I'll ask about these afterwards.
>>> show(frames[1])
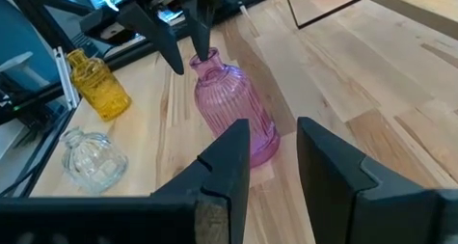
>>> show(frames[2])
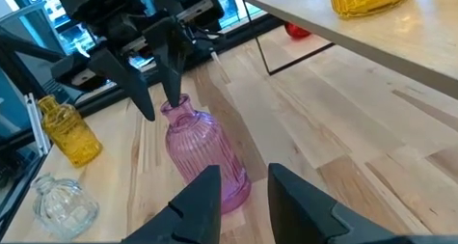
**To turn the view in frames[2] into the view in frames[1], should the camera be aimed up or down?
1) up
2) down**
2)

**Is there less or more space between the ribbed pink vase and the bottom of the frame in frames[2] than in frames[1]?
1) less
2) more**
1)

